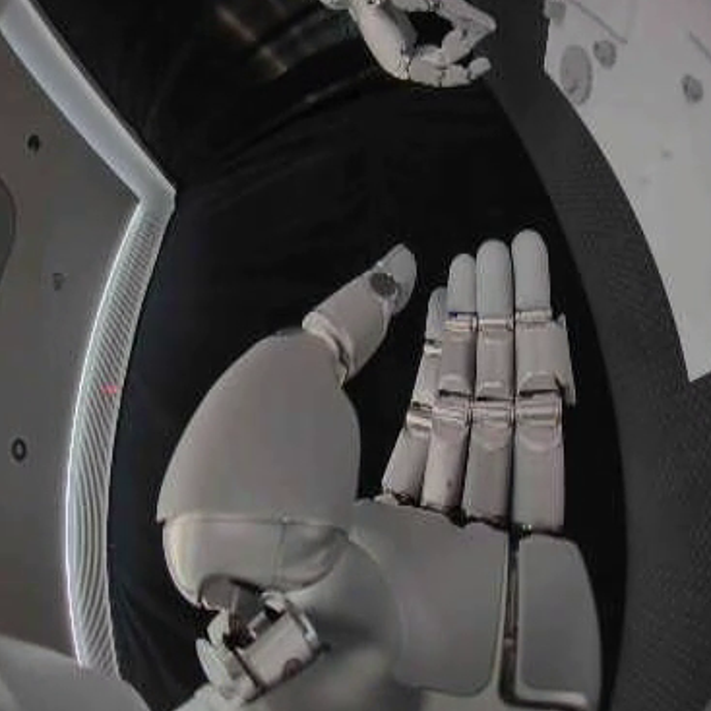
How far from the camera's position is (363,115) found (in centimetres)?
107.6

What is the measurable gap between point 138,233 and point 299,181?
3.974 ft

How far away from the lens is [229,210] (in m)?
1.24

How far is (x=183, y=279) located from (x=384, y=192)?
42.06 inches

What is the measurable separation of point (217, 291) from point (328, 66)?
3.409ft

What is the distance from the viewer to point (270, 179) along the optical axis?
1.18 m

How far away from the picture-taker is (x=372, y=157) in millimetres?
939

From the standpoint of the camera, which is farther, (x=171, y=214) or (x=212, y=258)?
(x=171, y=214)

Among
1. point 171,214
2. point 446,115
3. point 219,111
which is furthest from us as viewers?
point 171,214

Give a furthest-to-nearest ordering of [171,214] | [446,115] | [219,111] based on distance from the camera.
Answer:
1. [171,214]
2. [219,111]
3. [446,115]

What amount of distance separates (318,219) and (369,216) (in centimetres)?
20.5

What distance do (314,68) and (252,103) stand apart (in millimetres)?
413

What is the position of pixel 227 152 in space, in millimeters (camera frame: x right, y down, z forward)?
(-860, -1075, 1441)

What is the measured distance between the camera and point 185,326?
1052mm

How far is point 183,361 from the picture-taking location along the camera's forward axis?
3.223 feet

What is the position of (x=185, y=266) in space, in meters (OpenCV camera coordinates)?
(-0.927, -0.382, 1.233)

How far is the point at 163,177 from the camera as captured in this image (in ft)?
4.81

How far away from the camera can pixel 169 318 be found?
44.53 inches

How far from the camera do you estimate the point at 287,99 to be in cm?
118.2

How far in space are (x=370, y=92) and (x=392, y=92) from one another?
137mm

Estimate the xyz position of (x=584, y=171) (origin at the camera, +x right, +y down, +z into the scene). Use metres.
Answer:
(0.261, -0.170, 0.203)

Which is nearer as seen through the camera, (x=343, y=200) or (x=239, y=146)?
(x=343, y=200)

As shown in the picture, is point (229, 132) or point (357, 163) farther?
point (229, 132)
